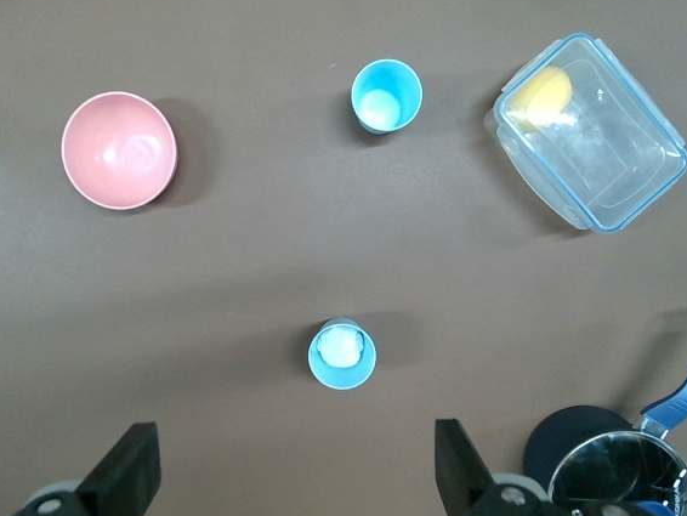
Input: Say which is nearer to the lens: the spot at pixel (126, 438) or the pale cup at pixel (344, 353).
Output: spot at pixel (126, 438)
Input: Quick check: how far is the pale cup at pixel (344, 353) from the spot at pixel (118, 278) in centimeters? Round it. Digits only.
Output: 31
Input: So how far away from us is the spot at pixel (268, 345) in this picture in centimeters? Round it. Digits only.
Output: 61
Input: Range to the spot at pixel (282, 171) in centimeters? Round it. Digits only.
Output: 59
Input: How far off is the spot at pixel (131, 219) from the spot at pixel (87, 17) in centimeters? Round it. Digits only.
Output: 25
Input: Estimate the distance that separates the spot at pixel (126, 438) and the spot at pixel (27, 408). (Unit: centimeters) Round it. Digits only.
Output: 61
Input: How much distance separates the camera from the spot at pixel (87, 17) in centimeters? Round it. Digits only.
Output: 56
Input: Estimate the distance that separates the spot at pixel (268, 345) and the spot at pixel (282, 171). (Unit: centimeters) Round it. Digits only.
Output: 22
